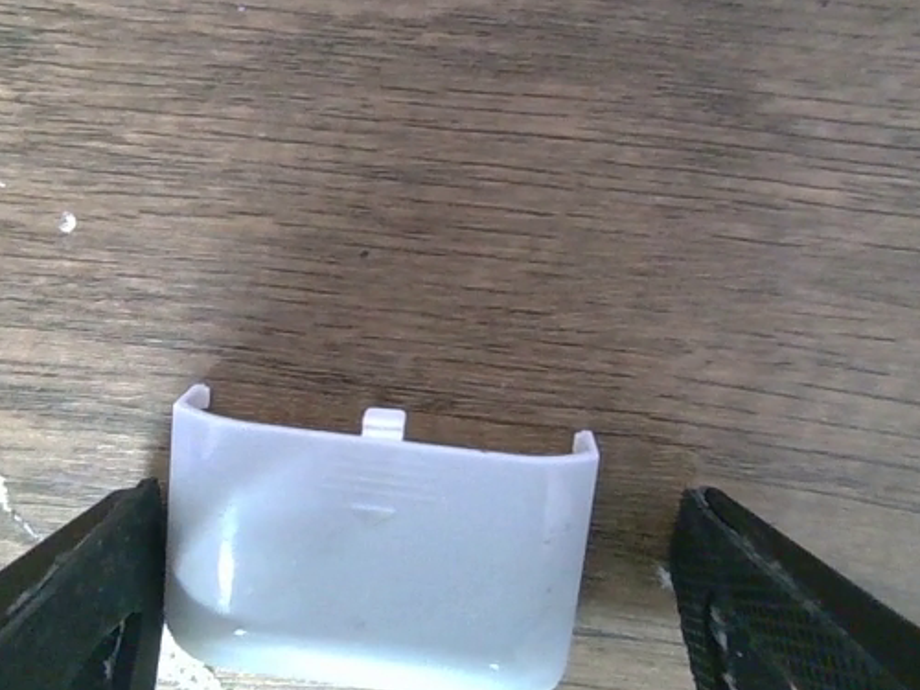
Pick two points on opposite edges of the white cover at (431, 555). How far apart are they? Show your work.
Physical span ≈ 5.2 cm
Endpoints: (168, 524), (579, 573)
Span in pixels = √((579 − 168)² + (573 − 524)²) = 414 px
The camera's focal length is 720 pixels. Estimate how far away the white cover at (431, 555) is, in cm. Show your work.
Distance from the camera = focal length × physical span ÷ span in pixels = 720 × 5.2 ÷ 414 = 9.0 cm
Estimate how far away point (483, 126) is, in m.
0.091
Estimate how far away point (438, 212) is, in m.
0.093
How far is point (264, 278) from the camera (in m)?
0.095
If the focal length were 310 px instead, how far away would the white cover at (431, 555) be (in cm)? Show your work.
Distance from the camera = focal length × physical span ÷ span in pixels = 310 × 5.2 ÷ 414 = 3.9 cm
